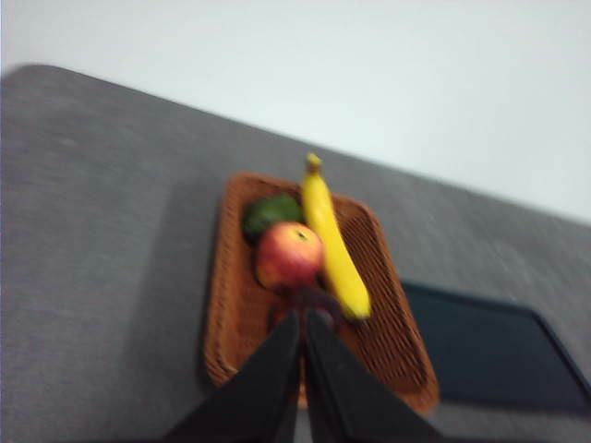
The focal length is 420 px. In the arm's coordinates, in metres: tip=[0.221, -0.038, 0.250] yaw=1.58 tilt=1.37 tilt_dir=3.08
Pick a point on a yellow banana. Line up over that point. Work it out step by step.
Yellow banana: pixel (345, 283)
Going straight down, the gripper lands: below the picture
Error right in the picture ≈ 0.104 m
Error up in the picture ≈ 0.241 m
Picture right, in the arm's axes = (cos(yaw), sin(yaw)) = (cos(1.58), sin(1.58)) = (-0.009, 1.000)
Picture up, in the arm's axes = (-sin(yaw), cos(yaw)) = (-1.000, -0.009)
Move = error right × picture right + error up × picture up = 0.104 × (-0.009, 1.000) + 0.241 × (-1.000, -0.009) = (-0.242, 0.102) m
Goal = tip + move = (0.221, -0.038) + (-0.242, 0.102) = (-0.021, 0.064) m
Distance to move = √((-0.242)² + 0.102²) = 0.263 m
Lined up already (within 0.02 m)? 0.263 ≥ 0.02, so no
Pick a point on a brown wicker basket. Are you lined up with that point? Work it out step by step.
Brown wicker basket: pixel (386, 341)
Going straight down, the gripper lands: below the picture
Error right in the picture ≈ 0.148 m
Error up in the picture ≈ 0.190 m
Picture right, in the arm's axes = (cos(yaw), sin(yaw)) = (cos(1.58), sin(1.58)) = (-0.009, 1.000)
Picture up, in the arm's axes = (-sin(yaw), cos(yaw)) = (-1.000, -0.009)
Move = error right × picture right + error up × picture up = 0.148 × (-0.009, 1.000) + 0.190 × (-1.000, -0.009) = (-0.191, 0.146) m
Goal = tip + move = (0.221, -0.038) + (-0.191, 0.146) = (0.030, 0.108) m
Distance to move = √((-0.191)² + 0.146²) = 0.240 m
Lined up (within 0.02 m)? 0.240 ≥ 0.02, so no
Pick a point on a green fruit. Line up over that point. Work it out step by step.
Green fruit: pixel (273, 209)
Going straight down, the gripper lands: below the picture
Error right in the picture ≈ 0.017 m
Error up in the picture ≈ 0.311 m
Picture right, in the arm's axes = (cos(yaw), sin(yaw)) = (cos(1.58), sin(1.58)) = (-0.009, 1.000)
Picture up, in the arm's axes = (-sin(yaw), cos(yaw)) = (-1.000, -0.009)
Move = error right × picture right + error up × picture up = 0.017 × (-0.009, 1.000) + 0.311 × (-1.000, -0.009) = (-0.311, 0.014) m
Goal = tip + move = (0.221, -0.038) + (-0.311, 0.014) = (-0.090, -0.024) m
Distance to move = √((-0.311)² + 0.014²) = 0.311 m
Lined up already (within 0.02 m)? 0.311 ≥ 0.02, so no
